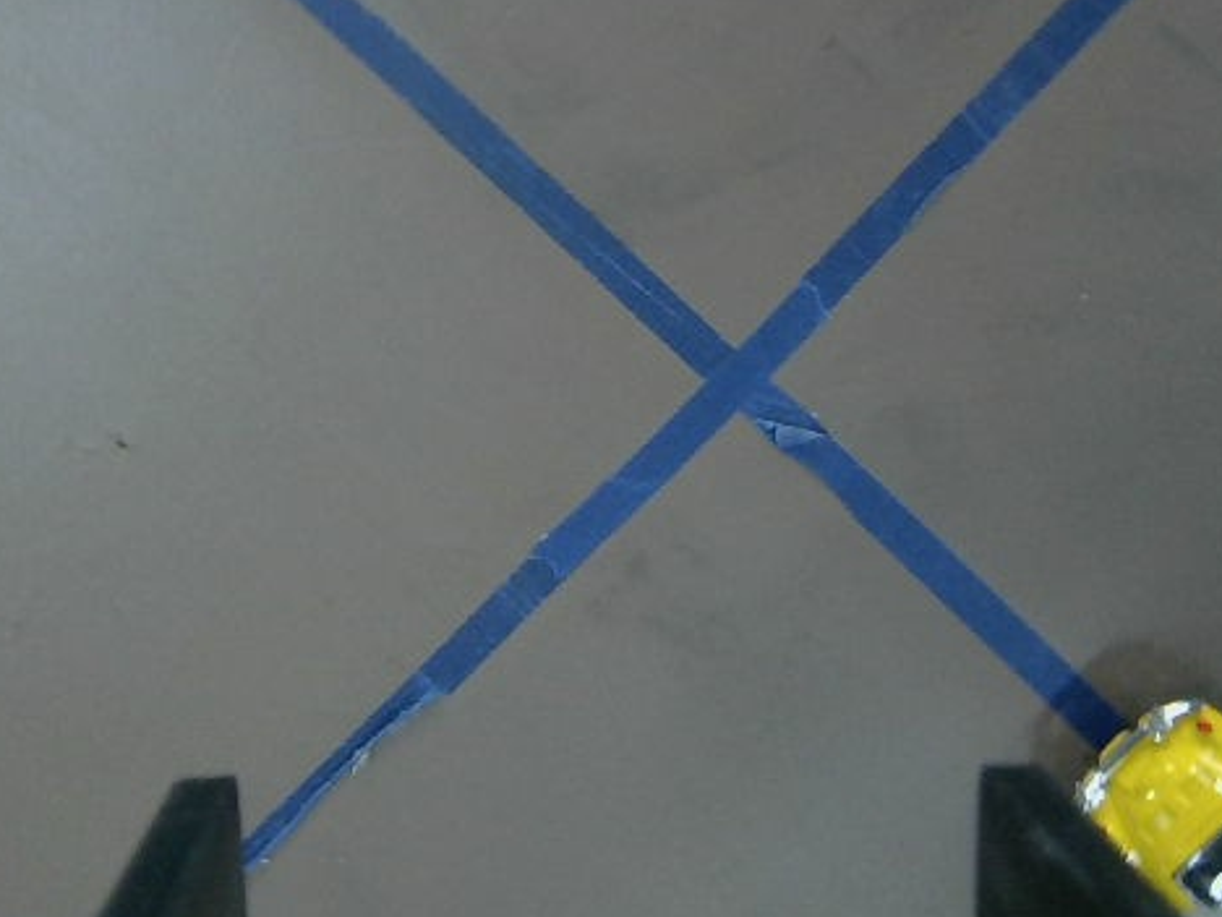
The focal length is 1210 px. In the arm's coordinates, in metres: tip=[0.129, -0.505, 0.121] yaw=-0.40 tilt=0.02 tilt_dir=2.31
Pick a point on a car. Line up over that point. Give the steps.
Car: pixel (1199, 803)
Going straight down, the gripper lands at: (576, 562)
Offset right in the image ≈ 0.137 m
Offset up in the image ≈ -0.051 m
Image right, in the arm's axes = (cos(yaw), sin(yaw)) = (cos(-0.40), sin(-0.40)) = (0.921, -0.389)
Image up, in the arm's axes = (-sin(yaw), cos(yaw)) = (0.389, 0.921)
Move = offset right × image right + offset up × image up = 0.137 × (0.921, -0.389) + (-0.051) × (0.389, 0.921) = (0.106, -0.100) m
Target = tip + move = (0.129, -0.505) + (0.106, -0.100) = (0.235, -0.605) m
Length of the move = √(0.106² + (-0.100)²) = 0.146 m
Already lined up (within 0.02 m)? 0.146 ≥ 0.02, so no
